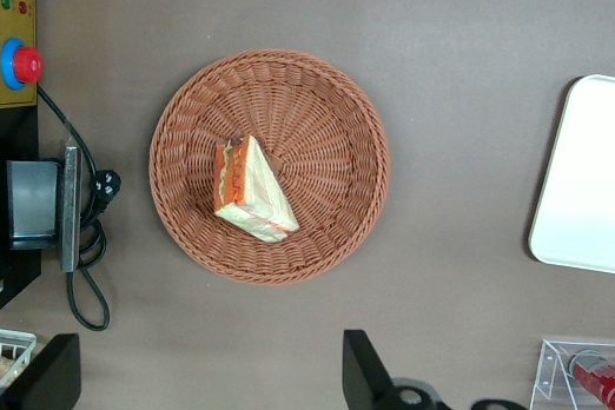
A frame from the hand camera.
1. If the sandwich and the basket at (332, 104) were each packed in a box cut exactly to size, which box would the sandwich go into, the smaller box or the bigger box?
the smaller box
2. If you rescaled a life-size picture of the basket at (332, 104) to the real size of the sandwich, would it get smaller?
yes
